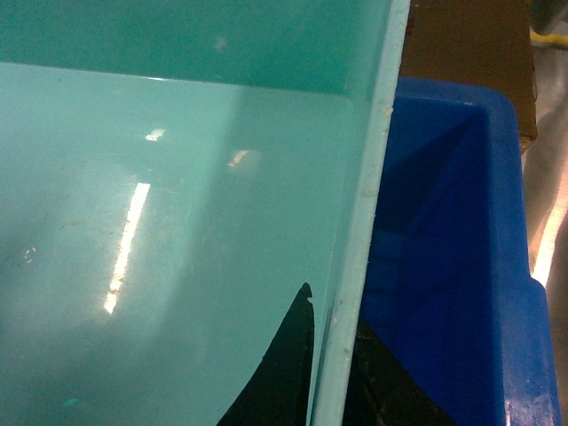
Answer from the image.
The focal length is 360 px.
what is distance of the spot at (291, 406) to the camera About 0.062 meters.
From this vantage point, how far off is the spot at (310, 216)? About 0.163 meters.
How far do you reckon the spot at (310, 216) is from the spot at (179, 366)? About 0.086 meters.
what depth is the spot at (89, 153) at About 0.180 meters.
